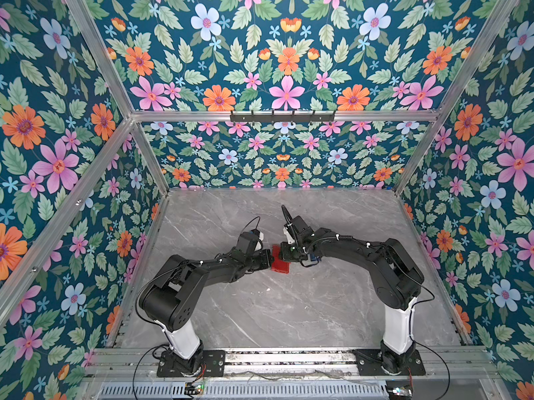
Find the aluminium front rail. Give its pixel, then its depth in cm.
(468, 363), 76.8 cm
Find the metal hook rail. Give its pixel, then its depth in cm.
(252, 118), 94.1 cm
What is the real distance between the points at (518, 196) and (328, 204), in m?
0.64
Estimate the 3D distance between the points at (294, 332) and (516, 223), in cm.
72.3
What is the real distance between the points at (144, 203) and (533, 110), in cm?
135.7
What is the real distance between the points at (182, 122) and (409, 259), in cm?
92.3
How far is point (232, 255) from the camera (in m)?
0.77
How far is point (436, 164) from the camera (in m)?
1.00
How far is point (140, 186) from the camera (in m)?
1.08
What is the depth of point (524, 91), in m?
0.65
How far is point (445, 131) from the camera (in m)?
0.94
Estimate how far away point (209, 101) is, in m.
0.92
